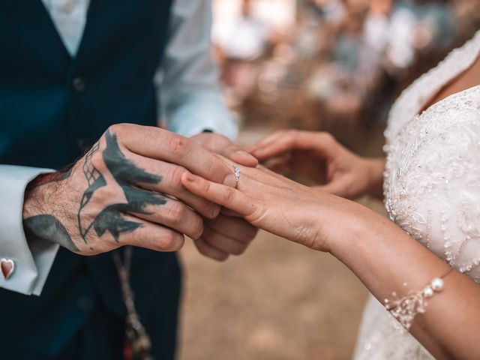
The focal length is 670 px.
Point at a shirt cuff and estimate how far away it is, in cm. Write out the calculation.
Pixel: (202, 117)
Endpoints: (166, 114), (232, 119)
Apparent size = sqrt((232 - 166)^2 + (119 - 114)^2) = 66 px
True size: about 7.7 cm
Depth = focal length * true size / apparent size = 670 * 7.7 / 66 = 78.2 cm
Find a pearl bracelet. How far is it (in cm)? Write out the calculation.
Pixel: (413, 301)
Endpoints: (393, 316), (452, 268)
Apparent size = sqrt((452 - 393)^2 + (316 - 268)^2) = 76 px
True size: about 5.7 cm
Depth = focal length * true size / apparent size = 670 * 5.7 / 76 = 50.2 cm
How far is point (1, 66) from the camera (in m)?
0.583
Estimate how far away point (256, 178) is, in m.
0.567
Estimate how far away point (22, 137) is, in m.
0.602
